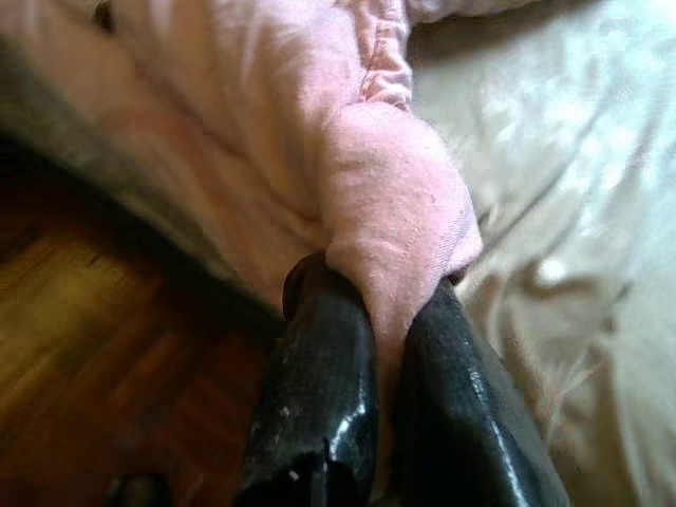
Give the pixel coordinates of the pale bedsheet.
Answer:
(548, 158)

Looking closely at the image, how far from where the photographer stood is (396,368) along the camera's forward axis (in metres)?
0.063

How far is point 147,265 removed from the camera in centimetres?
84.3

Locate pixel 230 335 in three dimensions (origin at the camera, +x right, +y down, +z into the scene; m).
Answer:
(-0.206, 0.167, 0.841)

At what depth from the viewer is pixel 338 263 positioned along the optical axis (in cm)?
6.6

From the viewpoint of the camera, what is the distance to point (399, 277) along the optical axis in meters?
0.064

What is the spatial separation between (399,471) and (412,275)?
1.14 inches

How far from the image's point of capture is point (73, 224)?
83.6cm

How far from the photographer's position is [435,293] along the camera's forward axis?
0.065 m

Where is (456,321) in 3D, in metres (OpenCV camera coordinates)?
(0.018, 0.010, 0.061)

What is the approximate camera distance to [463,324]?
0.200 ft

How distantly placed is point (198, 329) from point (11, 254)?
37.8 centimetres

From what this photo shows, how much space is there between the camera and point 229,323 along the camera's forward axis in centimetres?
84.3

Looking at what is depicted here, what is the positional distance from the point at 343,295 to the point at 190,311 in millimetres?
833
